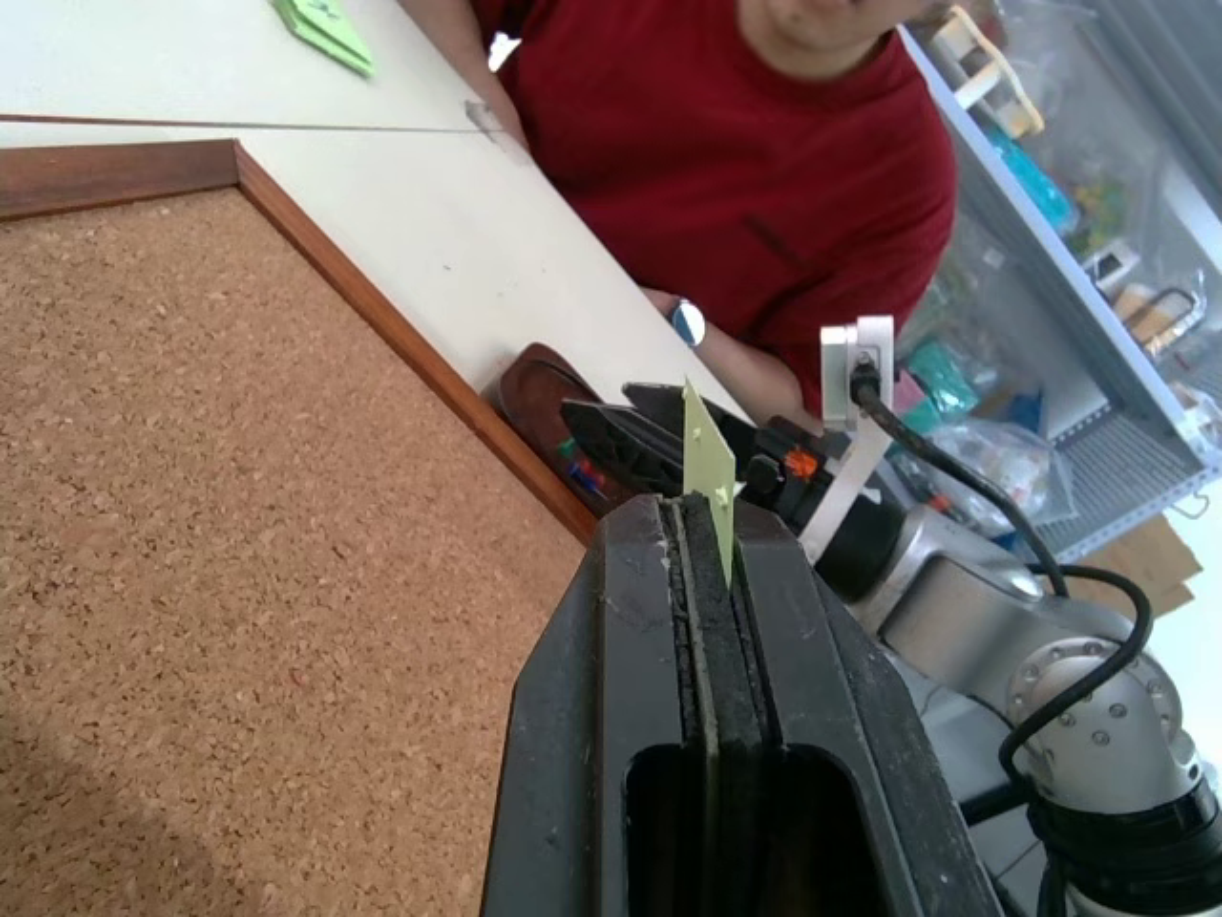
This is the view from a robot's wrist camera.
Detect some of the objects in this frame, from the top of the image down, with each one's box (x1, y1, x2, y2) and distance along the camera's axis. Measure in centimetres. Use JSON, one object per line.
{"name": "cork board", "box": [0, 189, 580, 915], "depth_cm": 16.5}
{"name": "wristwatch", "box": [670, 298, 706, 350], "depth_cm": 73.7}

